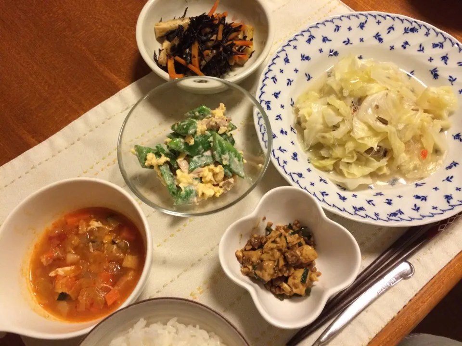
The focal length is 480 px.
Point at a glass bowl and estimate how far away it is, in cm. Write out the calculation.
Position in the image: (173, 111)
Edges: (117, 155), (268, 121)
Span in the image = √((268 - 117)² + (155 - 121)²) = 155 px
Actual span ≈ 16.1 cm
Depth = focal length · actual span / span in the image = 480 · 16.1 / 155 = 49.9 cm
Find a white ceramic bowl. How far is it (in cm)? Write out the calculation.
Position in the image: (327, 261)
Edges: (261, 200), (323, 306)
Span in the image = √((323 - 261)² + (306 - 200)²) = 123 px
Actual span ≈ 11.5 cm
Depth = focal length · actual span / span in the image = 480 · 11.5 / 123 = 44.9 cm
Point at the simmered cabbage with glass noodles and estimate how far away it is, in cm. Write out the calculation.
Position in the image: (374, 123)
Edges: (297, 116), (446, 129)
Span in the image = √((446 - 297)² + (129 - 116)²) = 150 px
Actual span ≈ 16.2 cm
Depth = focal length · actual span / span in the image = 480 · 16.2 / 150 = 51.8 cm
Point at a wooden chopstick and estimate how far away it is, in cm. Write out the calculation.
Position in the image: (380, 261)
Edges: (324, 309), (435, 222)
Span in the image = √((435 - 324)² + (309 - 222)²) = 141 px
Actual span ≈ 14.0 cm
Depth = focal length · actual span / span in the image = 480 · 14.0 / 141 = 47.7 cm
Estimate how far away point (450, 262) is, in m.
0.474
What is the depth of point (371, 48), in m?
0.553
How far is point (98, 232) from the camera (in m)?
0.456
